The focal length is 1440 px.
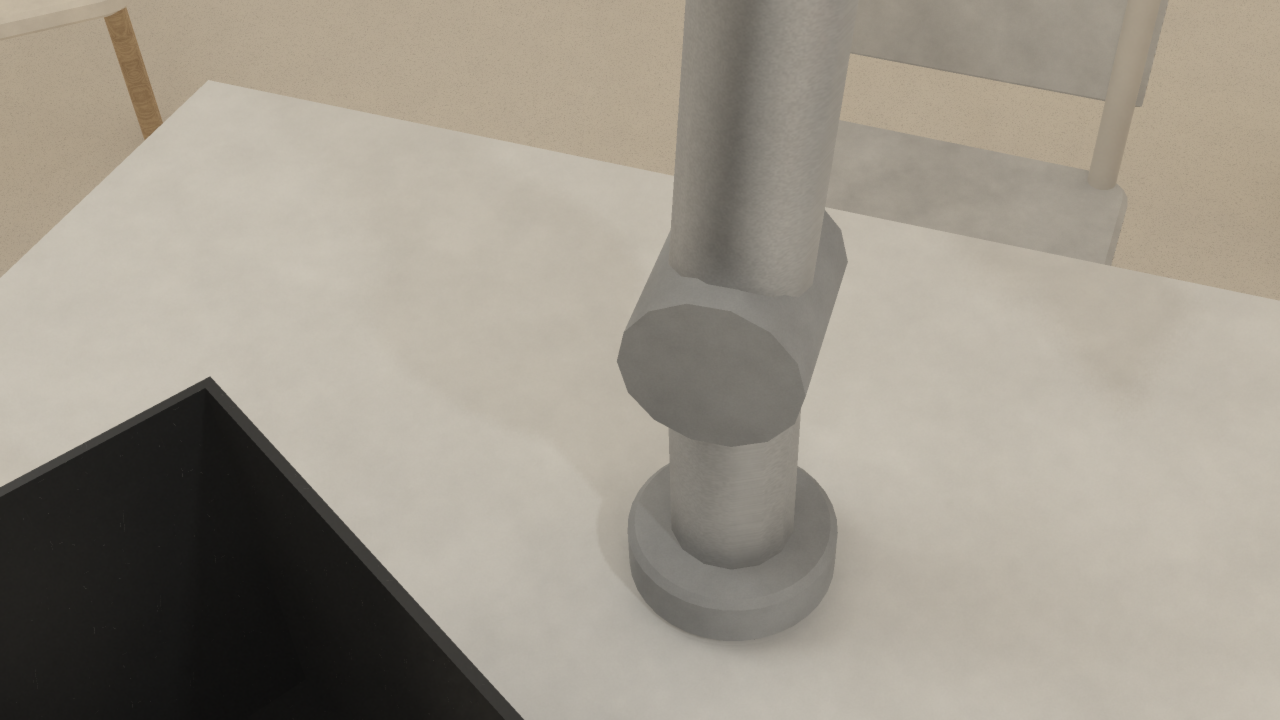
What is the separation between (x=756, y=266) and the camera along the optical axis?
615 mm

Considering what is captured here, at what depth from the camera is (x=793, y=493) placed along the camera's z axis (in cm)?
75.2

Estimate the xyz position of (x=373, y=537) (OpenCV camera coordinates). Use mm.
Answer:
(-153, 102, 830)

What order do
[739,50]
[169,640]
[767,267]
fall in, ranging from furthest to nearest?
[169,640]
[767,267]
[739,50]

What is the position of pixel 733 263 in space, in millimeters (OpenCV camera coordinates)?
(40, -41, 615)

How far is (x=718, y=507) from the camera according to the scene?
0.73m

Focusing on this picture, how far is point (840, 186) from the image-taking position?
1.46 metres

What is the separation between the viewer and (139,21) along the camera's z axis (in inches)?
103.17

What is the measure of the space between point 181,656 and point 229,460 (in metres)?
0.11

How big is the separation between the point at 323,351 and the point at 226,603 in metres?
0.29

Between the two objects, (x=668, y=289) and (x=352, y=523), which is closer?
(x=668, y=289)

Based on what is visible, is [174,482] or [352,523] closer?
[174,482]

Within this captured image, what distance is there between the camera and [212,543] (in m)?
0.66

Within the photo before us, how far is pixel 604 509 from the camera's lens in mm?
840

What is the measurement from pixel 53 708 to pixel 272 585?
0.362ft

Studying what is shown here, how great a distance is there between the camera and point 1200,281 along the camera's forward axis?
6.629 feet

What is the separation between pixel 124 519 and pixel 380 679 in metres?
0.13

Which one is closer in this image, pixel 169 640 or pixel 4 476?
pixel 169 640

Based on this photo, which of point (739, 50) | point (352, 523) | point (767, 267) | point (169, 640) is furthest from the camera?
point (352, 523)

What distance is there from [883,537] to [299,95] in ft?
6.05

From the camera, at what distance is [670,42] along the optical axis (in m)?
2.51

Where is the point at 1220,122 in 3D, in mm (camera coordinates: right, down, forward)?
(920, -376, 2288)

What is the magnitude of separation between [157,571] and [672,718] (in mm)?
266
